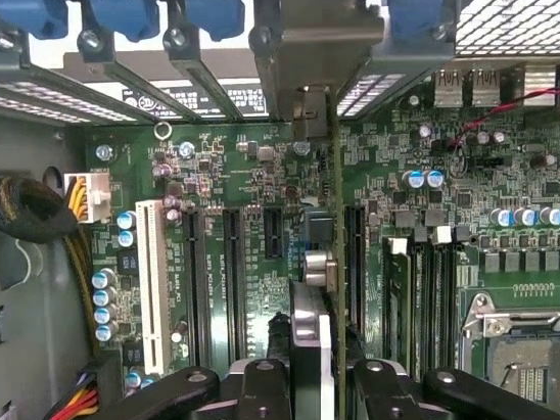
- the green motherboard seen at [237, 177] depth (meters): 0.20
- Euclidean distance the green motherboard seen at [237, 177] to the gpu seen at [316, 335] (meters): 0.11
- pixel [50, 391] z-depth (meters): 0.18
